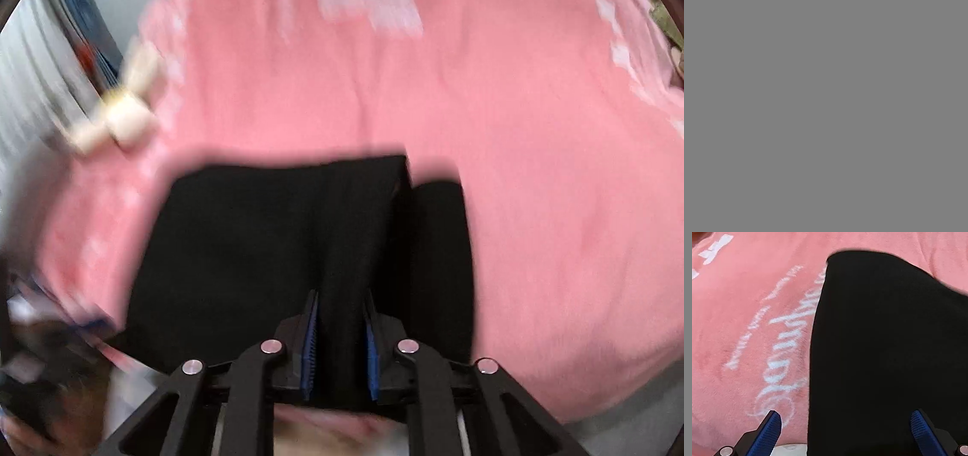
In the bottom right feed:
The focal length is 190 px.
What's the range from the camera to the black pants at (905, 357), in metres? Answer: The black pants at (905, 357) sits about 0.138 metres away.
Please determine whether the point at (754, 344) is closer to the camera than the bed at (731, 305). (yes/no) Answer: yes
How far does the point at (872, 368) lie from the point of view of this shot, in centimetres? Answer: Close to 13.7 centimetres.
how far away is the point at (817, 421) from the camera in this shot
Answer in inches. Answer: Roughly 5.0 inches from the viewpoint.
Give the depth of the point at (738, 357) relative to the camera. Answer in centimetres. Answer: About 20.2 centimetres.
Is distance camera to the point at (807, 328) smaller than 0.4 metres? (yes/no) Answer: yes
